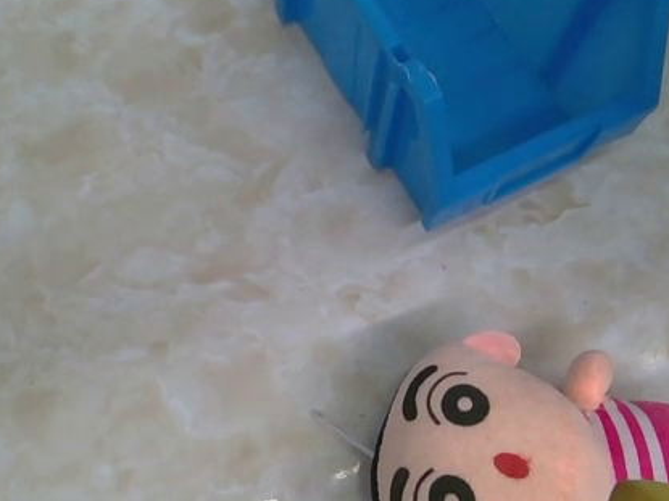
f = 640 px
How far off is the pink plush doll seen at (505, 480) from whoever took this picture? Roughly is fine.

27 cm.

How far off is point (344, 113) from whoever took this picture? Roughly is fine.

44 cm.

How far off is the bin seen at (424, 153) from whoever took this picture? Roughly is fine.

34 cm.

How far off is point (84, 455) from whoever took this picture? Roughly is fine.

35 cm.

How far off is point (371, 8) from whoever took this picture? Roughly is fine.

34 cm.

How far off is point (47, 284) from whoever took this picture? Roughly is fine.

39 cm.

